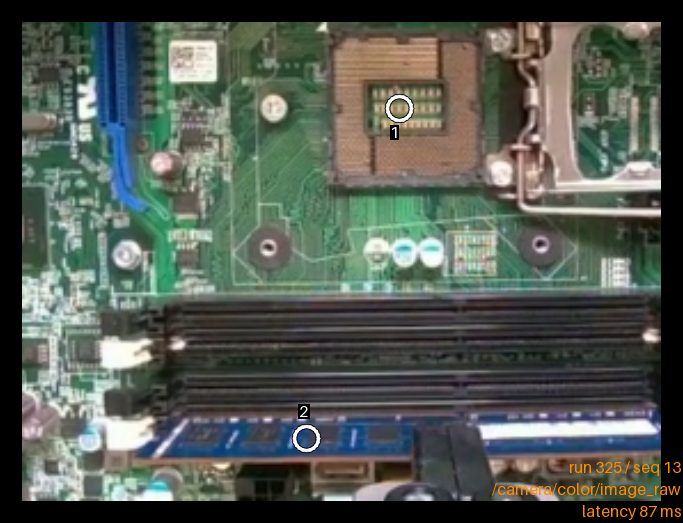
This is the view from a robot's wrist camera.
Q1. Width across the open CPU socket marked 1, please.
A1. 0.040 metres.

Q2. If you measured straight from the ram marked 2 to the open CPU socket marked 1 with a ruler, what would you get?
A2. 0.090 metres.

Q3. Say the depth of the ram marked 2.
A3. 0.176 metres.

